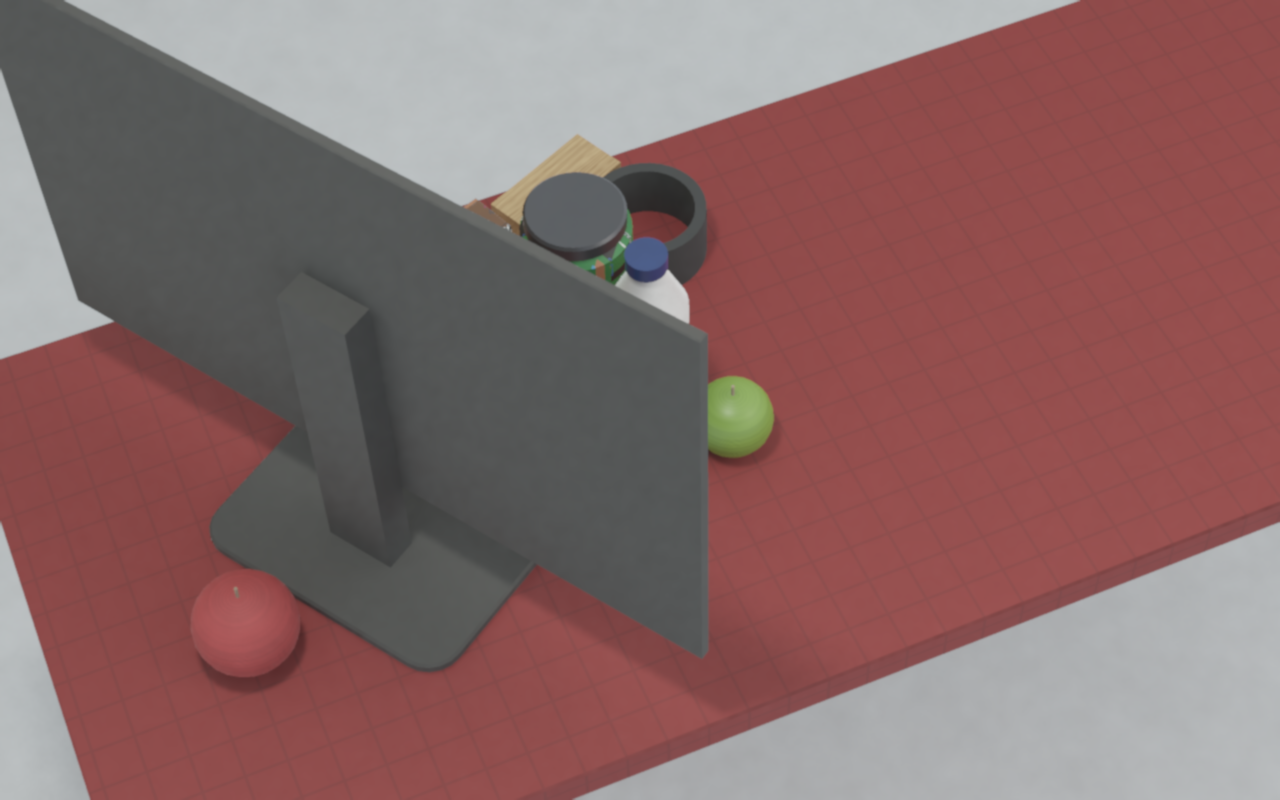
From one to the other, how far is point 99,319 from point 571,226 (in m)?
1.226

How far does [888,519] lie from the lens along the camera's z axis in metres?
1.766

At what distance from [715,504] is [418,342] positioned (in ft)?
1.094

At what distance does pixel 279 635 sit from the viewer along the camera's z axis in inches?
65.44

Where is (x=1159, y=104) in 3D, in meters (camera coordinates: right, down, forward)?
(0.426, -0.242, 2.001)

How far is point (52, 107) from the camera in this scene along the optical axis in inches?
63.08

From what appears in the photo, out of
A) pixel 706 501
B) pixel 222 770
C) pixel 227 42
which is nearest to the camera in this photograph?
pixel 706 501

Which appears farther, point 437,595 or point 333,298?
point 437,595

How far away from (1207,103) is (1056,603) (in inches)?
19.53

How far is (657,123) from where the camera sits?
118.13 inches

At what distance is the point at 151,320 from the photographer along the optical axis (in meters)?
1.750

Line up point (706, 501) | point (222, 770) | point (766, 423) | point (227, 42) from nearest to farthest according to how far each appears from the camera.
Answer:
point (706, 501), point (222, 770), point (766, 423), point (227, 42)

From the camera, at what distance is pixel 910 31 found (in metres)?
3.084

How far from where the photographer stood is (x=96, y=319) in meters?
2.838

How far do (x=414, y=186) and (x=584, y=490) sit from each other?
24.3 centimetres

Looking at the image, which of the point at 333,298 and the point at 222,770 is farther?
the point at 222,770

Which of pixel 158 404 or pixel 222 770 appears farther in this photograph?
pixel 158 404

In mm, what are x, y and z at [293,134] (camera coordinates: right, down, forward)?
(-204, -157, 1438)

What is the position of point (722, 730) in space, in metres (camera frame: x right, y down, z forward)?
(0.057, 0.228, 1.682)

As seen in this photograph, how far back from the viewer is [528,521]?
5.309ft

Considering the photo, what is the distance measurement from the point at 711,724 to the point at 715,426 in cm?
22.4

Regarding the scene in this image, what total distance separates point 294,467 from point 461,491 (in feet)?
0.654

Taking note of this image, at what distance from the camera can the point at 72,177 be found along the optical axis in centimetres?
166.0
